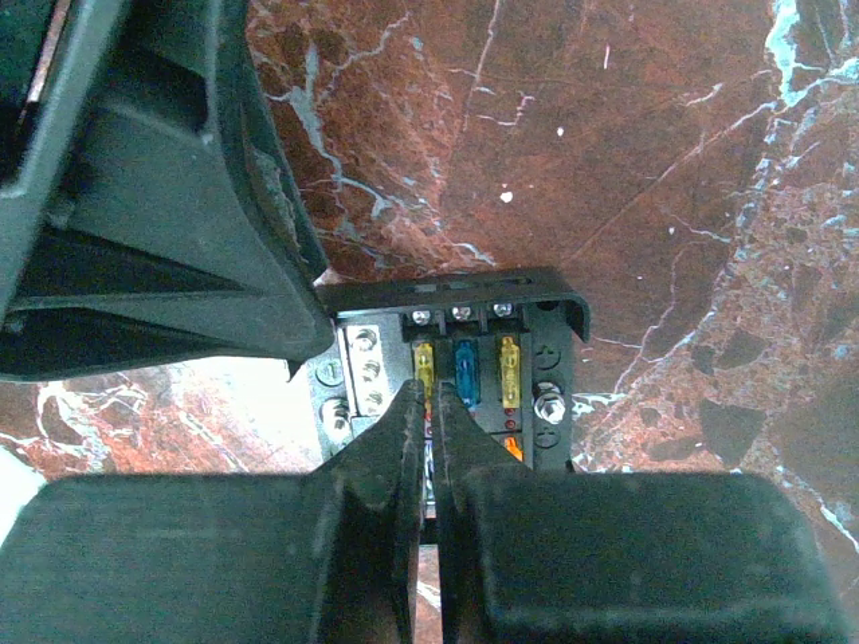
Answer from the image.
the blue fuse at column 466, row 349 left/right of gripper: Right
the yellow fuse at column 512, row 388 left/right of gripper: Right
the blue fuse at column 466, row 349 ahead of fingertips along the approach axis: 1.1 centimetres
